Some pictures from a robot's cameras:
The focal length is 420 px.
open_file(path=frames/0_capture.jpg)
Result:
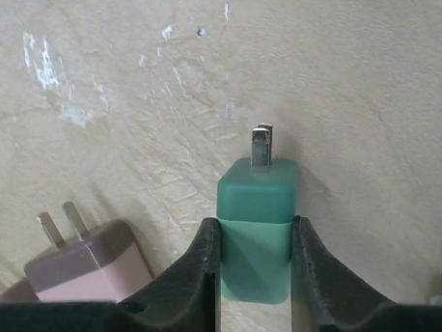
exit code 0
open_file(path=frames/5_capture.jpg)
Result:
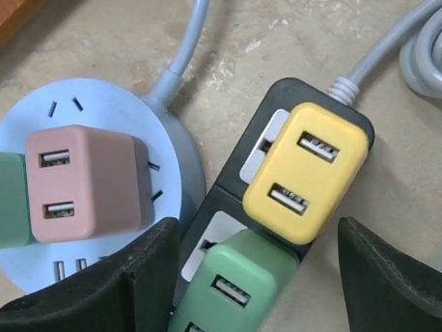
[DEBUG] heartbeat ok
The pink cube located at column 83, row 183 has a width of 1.8 inches.
